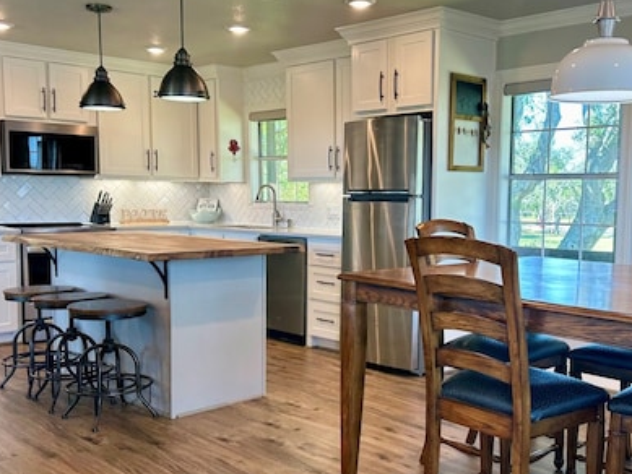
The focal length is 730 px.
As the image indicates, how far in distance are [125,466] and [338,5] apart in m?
2.93

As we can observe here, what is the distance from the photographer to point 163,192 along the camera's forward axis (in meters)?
7.36

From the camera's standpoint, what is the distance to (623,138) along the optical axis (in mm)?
4321

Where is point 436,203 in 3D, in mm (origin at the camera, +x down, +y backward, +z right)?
(-218, -4731, 792)

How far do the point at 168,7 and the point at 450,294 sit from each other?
10.6ft

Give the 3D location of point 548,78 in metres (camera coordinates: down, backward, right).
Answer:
(-1.04, -4.68, 1.52)

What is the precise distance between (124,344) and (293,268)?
183 cm

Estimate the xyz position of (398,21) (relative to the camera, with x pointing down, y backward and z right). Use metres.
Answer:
(-1.42, -4.83, 0.55)

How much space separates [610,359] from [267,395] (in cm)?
218

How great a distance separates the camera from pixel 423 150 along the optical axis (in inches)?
185

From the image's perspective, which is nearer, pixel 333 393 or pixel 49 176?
pixel 333 393

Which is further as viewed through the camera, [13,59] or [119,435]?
[13,59]

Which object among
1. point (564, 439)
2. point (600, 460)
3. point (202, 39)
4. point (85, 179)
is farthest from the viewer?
point (85, 179)

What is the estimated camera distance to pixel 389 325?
16.1 ft

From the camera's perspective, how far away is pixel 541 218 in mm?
4846

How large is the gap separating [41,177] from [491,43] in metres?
4.03

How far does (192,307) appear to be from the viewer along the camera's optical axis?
157 inches

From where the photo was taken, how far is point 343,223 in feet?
17.1

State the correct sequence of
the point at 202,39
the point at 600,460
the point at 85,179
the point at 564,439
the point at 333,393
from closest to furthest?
the point at 600,460 → the point at 564,439 → the point at 333,393 → the point at 202,39 → the point at 85,179

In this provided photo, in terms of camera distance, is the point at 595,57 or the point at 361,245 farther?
the point at 361,245

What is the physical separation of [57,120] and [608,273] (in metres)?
4.96

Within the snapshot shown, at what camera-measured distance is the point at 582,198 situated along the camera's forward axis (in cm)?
462

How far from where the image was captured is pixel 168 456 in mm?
3369
